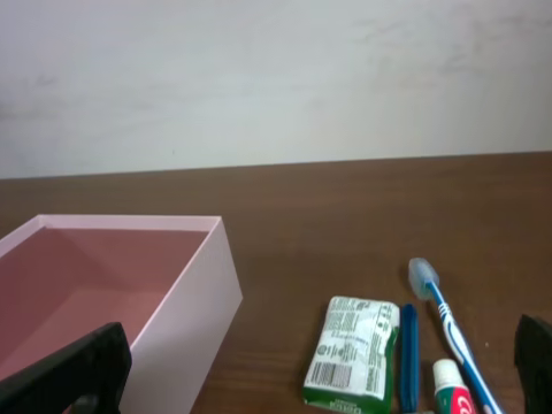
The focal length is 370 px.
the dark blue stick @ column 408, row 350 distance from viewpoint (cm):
26.7
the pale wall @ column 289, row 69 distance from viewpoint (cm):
56.1
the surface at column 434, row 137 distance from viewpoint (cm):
56.9
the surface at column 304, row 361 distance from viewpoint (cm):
28.9
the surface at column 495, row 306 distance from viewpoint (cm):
30.2
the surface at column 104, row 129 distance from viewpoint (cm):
67.9
